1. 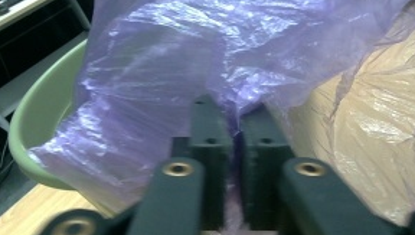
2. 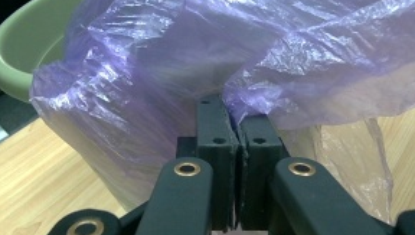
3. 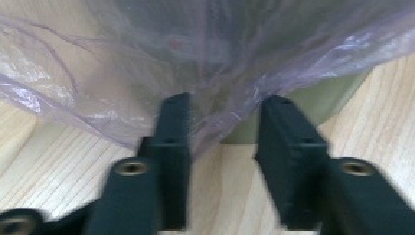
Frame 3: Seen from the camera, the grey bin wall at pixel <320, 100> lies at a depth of 14.2 cm.
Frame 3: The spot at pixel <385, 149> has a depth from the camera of 16.6 cm.
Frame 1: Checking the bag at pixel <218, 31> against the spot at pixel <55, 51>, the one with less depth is the bag at pixel <218, 31>.
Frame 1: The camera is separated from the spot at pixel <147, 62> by 12.0 cm.
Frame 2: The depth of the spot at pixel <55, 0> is 23.1 cm.
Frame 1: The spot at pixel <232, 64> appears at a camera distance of 10.6 cm.
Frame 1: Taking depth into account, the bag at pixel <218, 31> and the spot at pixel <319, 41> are 3.5 cm apart.
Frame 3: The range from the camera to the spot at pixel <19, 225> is 5.9 cm.
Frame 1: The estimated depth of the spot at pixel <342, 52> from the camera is 11.0 cm.
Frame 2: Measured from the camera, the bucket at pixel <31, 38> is 20.5 cm away.
